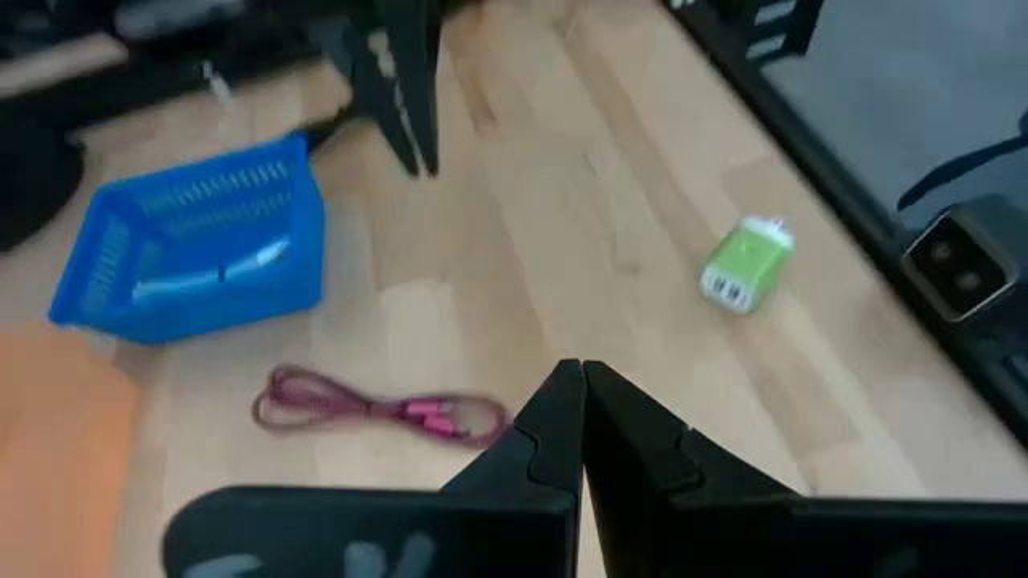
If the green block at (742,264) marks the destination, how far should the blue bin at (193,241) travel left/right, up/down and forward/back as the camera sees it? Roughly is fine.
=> right 36 cm, then down 2 cm, then back 12 cm
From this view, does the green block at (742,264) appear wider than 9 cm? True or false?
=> false
